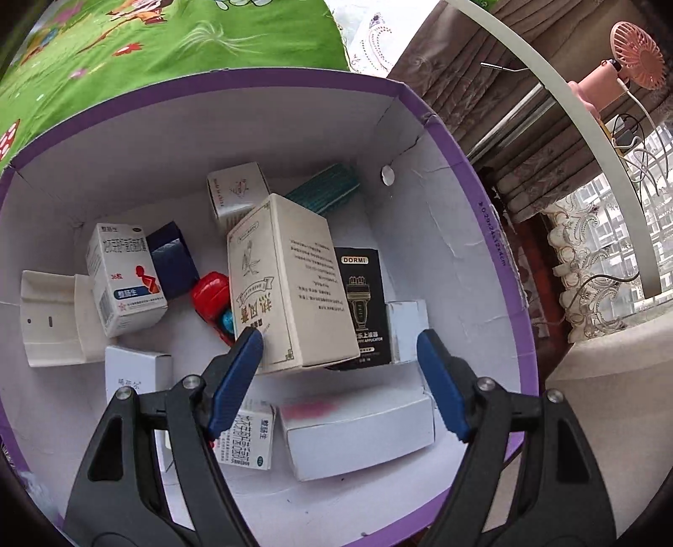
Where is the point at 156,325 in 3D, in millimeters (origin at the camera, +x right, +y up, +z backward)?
(-134, -46, -151)

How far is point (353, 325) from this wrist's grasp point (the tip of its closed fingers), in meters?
0.03

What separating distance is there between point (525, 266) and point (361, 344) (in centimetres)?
144.1

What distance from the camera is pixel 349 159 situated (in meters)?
0.21

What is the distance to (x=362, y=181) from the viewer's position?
22.2 cm

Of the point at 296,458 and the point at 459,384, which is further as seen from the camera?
the point at 296,458

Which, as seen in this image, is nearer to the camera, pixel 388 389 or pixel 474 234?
pixel 474 234

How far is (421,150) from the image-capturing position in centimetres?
16.1

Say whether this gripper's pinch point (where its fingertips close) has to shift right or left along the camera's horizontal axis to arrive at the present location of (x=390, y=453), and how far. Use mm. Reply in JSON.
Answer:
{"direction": "right", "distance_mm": 28}

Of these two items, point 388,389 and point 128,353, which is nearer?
point 128,353

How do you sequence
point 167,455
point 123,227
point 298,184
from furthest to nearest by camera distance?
1. point 298,184
2. point 123,227
3. point 167,455

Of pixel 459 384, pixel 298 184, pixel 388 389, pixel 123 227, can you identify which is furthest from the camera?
pixel 298 184

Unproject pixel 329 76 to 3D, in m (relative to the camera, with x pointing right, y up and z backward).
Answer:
(-0.006, 0.112, -0.128)

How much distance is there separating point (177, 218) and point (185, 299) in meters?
0.07

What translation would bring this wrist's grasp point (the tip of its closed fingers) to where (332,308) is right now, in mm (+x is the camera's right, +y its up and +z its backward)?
(-5, 12, -9)

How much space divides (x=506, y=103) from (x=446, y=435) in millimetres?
986

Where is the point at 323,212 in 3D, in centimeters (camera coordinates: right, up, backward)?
(-1.3, 3.9, -19.9)

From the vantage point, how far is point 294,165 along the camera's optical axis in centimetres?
19.7

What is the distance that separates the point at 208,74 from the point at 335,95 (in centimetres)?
7.9

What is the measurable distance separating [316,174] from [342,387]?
0.18 m

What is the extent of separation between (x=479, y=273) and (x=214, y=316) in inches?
6.70

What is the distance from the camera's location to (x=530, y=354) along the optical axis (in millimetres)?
109

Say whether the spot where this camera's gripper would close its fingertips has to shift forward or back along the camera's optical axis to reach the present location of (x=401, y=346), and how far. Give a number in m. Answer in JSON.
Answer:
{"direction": "forward", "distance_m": 0.036}

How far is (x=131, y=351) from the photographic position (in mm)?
120

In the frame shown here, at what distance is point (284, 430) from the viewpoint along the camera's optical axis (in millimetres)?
114

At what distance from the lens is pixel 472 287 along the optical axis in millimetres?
146

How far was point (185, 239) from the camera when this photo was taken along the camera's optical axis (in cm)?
17.7
